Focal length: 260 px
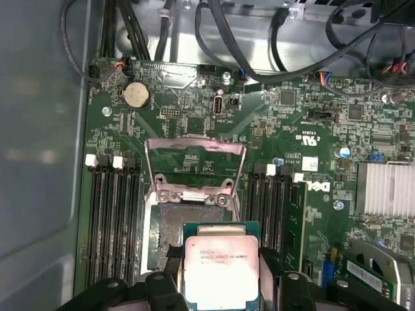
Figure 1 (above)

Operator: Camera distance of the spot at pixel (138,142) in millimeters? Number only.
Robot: 210
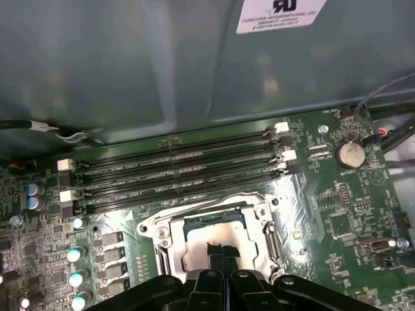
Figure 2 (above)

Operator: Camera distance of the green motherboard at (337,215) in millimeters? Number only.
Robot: 191
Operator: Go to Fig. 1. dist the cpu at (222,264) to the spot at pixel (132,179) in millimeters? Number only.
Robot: 100
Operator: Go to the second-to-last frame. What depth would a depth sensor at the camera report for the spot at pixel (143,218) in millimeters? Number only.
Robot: 207
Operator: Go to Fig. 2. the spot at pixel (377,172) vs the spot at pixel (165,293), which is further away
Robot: spot at pixel (377,172)
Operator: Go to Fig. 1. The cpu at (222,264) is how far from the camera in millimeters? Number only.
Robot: 148
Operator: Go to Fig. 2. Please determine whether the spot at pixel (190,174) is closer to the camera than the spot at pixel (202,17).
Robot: no
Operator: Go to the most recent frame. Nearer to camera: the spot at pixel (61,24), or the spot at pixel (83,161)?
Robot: spot at pixel (61,24)
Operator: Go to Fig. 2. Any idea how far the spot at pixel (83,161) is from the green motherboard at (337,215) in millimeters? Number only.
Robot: 188
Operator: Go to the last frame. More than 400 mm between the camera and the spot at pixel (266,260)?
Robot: no
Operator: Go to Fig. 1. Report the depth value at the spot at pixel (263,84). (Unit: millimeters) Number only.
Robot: 213
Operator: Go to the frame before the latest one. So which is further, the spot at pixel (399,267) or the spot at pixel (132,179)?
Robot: spot at pixel (132,179)
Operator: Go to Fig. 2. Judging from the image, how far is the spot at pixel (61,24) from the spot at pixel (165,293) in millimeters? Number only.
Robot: 104
